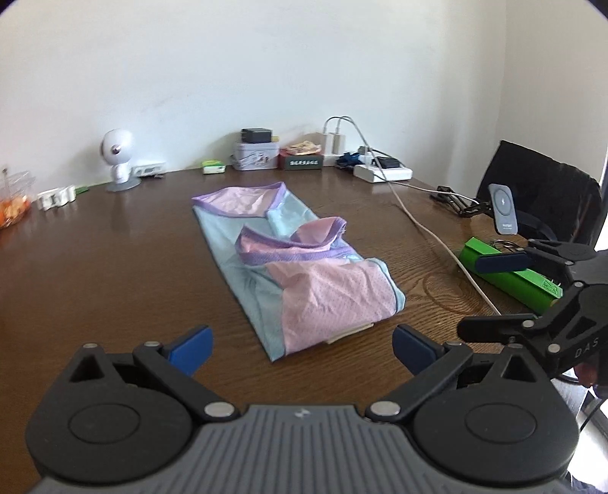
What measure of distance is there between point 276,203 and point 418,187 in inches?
15.65

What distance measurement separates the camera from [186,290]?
26.3 centimetres

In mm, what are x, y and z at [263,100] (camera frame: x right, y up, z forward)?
(-106, 401, 643)

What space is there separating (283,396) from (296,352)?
0.136ft

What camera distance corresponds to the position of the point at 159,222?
386 millimetres

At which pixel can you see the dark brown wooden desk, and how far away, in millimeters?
(114, 266), 284 millimeters

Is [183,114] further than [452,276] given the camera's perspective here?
Yes

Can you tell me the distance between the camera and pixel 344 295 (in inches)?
8.64

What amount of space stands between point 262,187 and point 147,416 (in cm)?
51.4

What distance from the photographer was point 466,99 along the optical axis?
2.909 ft

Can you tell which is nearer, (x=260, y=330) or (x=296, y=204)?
(x=260, y=330)

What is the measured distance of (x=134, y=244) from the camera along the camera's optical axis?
327 millimetres

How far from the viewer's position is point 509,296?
0.957 feet

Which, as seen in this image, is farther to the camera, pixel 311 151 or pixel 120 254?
pixel 311 151

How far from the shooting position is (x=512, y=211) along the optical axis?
404 mm

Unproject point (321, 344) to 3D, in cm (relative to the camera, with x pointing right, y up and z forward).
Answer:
(1.3, -6.9, 22.3)

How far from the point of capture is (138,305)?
23.6 cm

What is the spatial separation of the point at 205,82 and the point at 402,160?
0.685m
